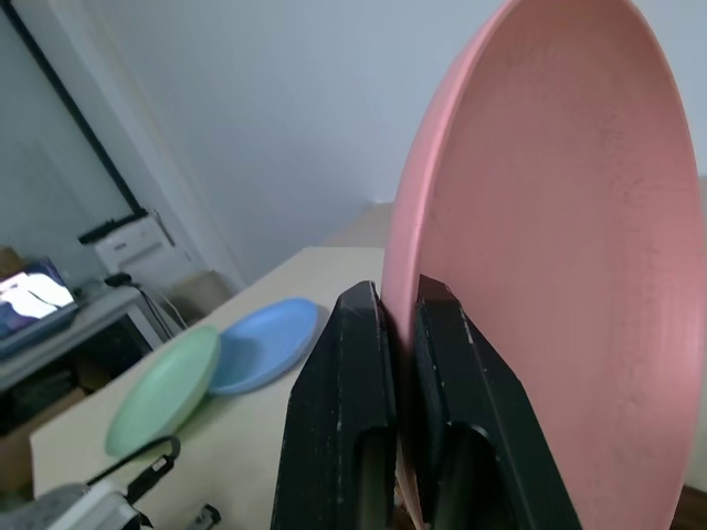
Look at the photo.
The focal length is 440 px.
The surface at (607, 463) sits 0.16 m from the camera.
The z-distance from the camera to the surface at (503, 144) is 0.12 m.
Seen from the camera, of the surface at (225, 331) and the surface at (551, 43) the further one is the surface at (225, 331).
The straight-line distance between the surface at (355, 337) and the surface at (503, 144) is 0.08 m.
